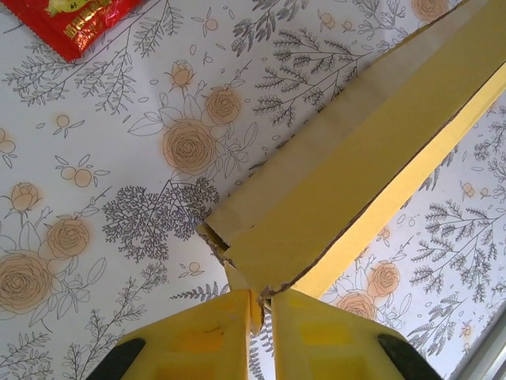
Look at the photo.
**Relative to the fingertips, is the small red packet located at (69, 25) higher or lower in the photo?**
Higher

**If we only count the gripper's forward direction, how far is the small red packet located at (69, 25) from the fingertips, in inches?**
About 6.4 in

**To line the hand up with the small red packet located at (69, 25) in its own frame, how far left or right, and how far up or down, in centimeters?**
12.8 cm to the left, 8.2 cm up

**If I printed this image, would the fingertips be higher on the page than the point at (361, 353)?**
Yes

